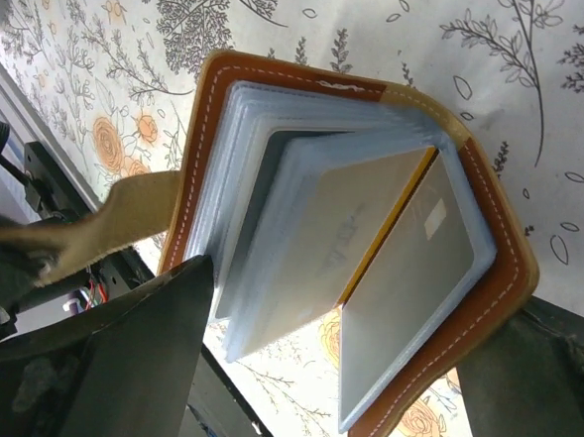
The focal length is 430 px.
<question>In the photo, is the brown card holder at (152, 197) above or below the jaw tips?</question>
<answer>above</answer>
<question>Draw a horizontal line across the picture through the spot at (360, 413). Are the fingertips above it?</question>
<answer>yes</answer>
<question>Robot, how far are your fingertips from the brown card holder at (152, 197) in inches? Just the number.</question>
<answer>2.4</answer>
